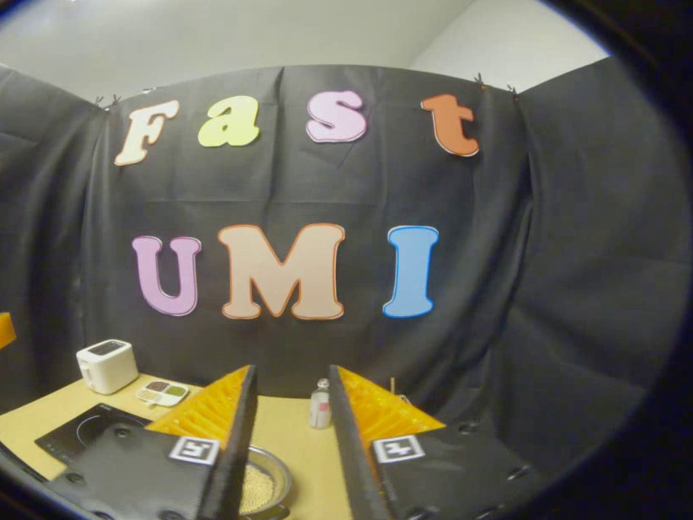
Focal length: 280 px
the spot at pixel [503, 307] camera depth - 85.2cm
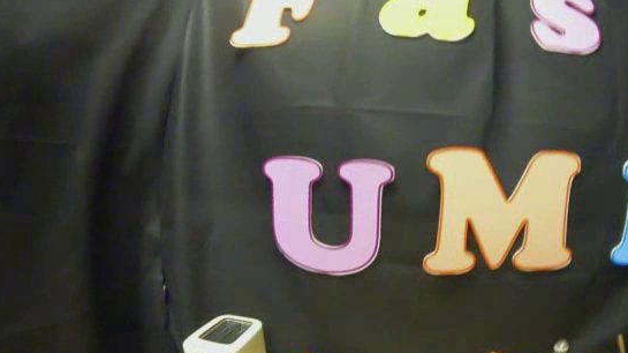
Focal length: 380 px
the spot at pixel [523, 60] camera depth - 70.9cm
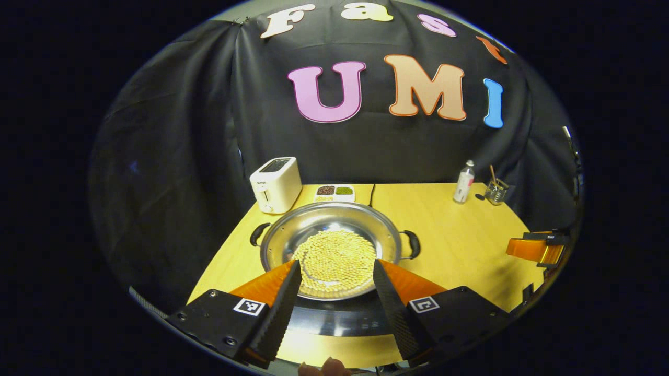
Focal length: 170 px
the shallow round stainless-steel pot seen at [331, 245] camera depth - 35.6cm
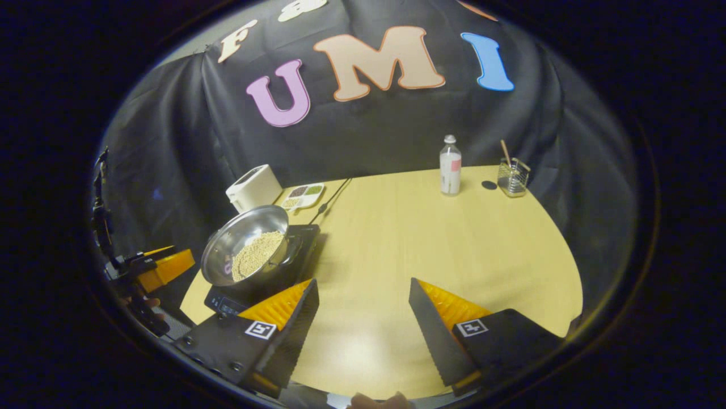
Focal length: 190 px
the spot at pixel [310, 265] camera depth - 41.8cm
